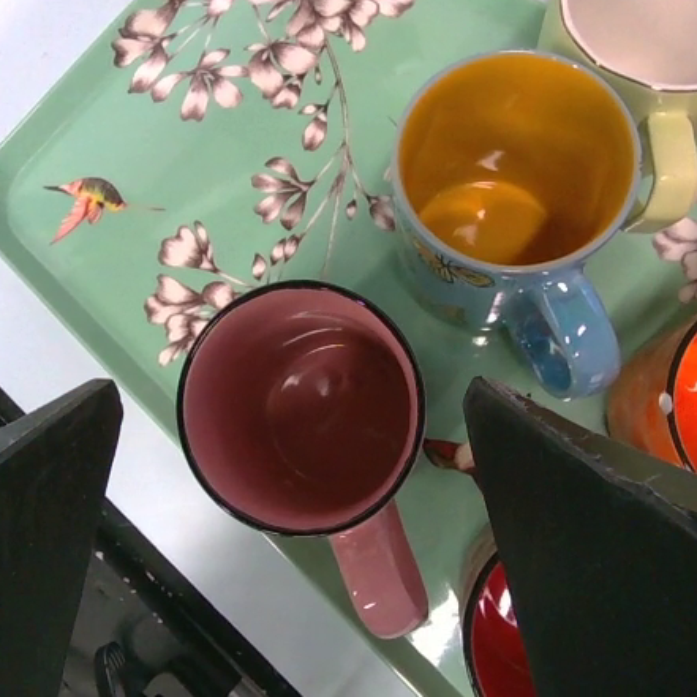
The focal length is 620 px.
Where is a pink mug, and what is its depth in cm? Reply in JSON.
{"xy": [301, 405], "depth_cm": 31.9}
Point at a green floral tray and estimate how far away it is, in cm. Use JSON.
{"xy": [203, 163], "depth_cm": 36.9}
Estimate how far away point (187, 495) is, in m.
0.336
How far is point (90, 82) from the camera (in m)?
0.394
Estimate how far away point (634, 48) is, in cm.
27.6
